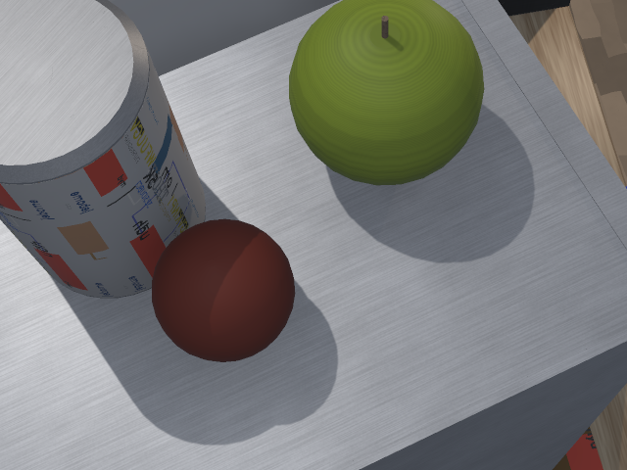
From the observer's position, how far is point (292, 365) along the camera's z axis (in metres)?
0.37

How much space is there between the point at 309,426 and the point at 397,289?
65 mm

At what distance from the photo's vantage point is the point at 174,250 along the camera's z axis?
13.42 inches

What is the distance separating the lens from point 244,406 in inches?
14.35

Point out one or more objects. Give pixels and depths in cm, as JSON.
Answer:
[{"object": "ball", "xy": [222, 290], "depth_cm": 32.9}, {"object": "can", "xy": [89, 147], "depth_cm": 29.0}]

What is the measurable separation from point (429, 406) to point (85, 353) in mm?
137

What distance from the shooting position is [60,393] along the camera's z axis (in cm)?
37.2

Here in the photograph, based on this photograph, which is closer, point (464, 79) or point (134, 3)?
point (464, 79)

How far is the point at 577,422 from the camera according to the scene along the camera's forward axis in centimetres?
51.0

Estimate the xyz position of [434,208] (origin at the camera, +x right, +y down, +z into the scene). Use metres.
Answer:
(0.050, -0.011, 0.392)

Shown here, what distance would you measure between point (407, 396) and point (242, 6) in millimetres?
271

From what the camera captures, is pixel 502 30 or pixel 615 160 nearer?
pixel 502 30

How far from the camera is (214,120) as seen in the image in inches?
16.44

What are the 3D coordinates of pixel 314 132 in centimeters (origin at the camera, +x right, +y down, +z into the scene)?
(0.1, -3.9, 35.9)

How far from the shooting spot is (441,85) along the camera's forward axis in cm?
34.3

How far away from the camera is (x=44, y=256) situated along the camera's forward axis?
350 mm

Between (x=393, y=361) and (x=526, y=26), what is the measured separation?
555 mm

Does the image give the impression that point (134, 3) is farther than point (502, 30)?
Yes
